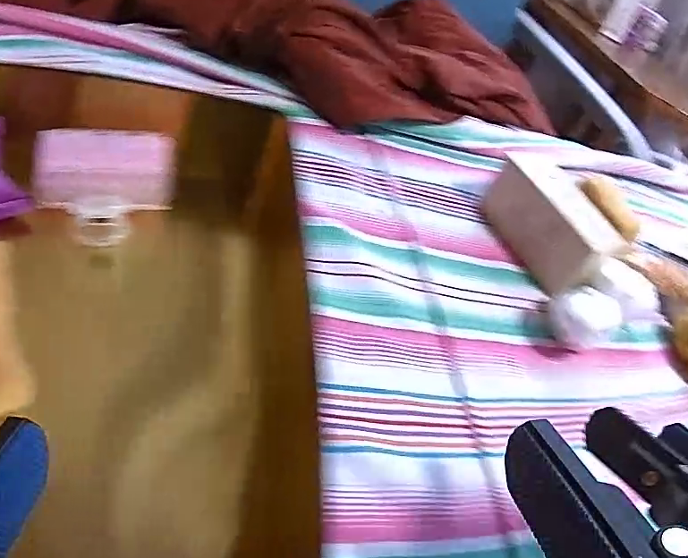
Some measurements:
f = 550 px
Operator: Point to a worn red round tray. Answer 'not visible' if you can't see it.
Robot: not visible
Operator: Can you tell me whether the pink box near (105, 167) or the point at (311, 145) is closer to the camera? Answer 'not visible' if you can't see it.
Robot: The pink box near (105, 167)
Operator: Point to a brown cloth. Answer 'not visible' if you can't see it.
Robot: (306, 38)
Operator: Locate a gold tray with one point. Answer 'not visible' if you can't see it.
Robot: (190, 529)
